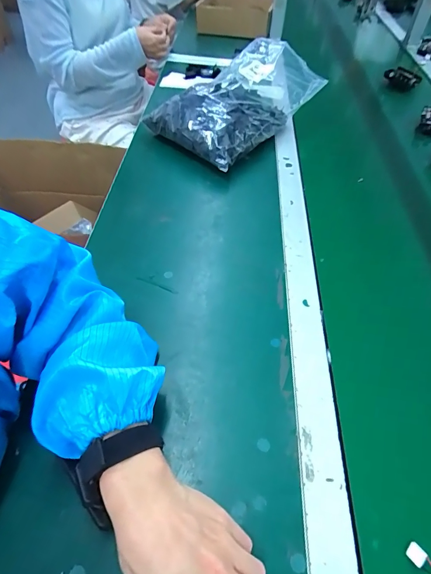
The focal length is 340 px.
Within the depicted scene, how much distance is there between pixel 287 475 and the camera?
33.2 cm

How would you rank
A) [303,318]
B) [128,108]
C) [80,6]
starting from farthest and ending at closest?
1. [128,108]
2. [80,6]
3. [303,318]

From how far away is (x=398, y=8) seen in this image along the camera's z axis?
1231mm

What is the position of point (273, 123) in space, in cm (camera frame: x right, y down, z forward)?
(11.7, -33.2, 69.9)

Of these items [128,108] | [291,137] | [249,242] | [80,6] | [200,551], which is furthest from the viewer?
[128,108]

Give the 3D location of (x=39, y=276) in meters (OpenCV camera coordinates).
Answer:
(-0.147, -0.009, 0.287)

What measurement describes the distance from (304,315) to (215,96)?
44.7 cm

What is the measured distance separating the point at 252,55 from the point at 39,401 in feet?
2.518

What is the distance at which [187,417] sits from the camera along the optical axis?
0.366 metres

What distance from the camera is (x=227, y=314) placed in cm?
45.1

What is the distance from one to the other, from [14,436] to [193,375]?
18.7 centimetres

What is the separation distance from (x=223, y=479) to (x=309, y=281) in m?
0.273

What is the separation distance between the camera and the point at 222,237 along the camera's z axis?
0.539m

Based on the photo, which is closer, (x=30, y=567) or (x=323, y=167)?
(x=30, y=567)

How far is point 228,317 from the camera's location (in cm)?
44.9

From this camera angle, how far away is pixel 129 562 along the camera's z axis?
24.0cm

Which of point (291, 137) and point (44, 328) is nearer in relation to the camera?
point (44, 328)

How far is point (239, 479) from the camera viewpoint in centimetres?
33.0

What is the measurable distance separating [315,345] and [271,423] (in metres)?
0.111

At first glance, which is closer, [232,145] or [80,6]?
[232,145]

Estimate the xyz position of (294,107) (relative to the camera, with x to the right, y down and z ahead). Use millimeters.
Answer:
(165, -375, 719)

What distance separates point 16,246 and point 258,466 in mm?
297

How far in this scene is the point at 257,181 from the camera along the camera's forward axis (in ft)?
2.108
